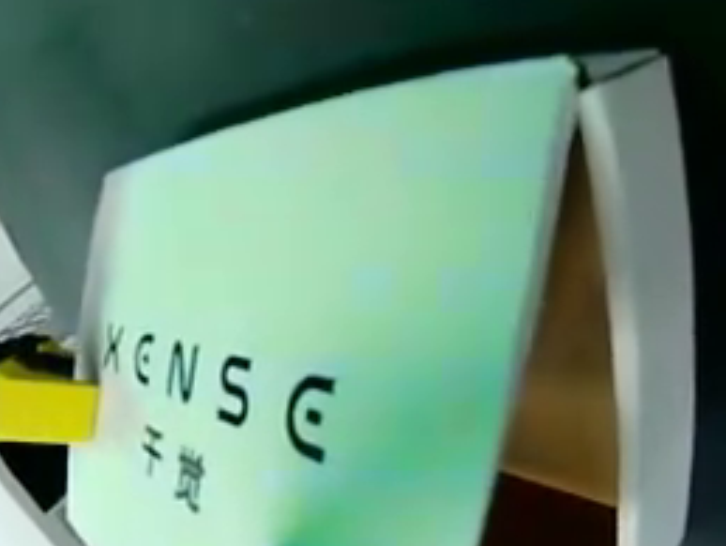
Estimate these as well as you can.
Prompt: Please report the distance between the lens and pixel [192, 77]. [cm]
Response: 21.6 cm

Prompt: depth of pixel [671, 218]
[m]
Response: 0.102 m

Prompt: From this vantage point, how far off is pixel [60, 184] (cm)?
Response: 39.1 cm

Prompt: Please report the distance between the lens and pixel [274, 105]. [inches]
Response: 7.6 in

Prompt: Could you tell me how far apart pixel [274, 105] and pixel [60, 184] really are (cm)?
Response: 27.5 cm

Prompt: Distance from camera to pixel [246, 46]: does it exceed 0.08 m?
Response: yes

